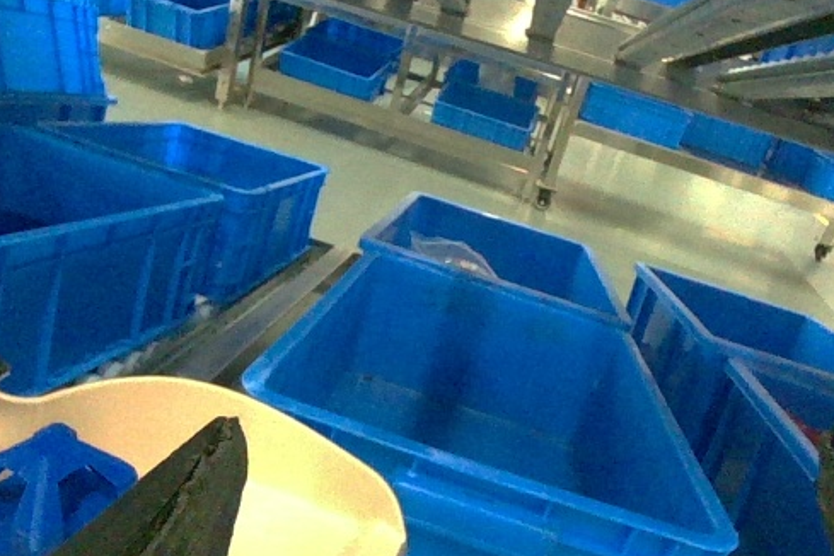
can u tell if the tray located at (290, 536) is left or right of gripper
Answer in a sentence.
I'm going with left.

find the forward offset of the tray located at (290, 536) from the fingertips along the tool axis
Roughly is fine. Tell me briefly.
Around 13 cm forward.

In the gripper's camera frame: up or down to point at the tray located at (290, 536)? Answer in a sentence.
Nudge it down.

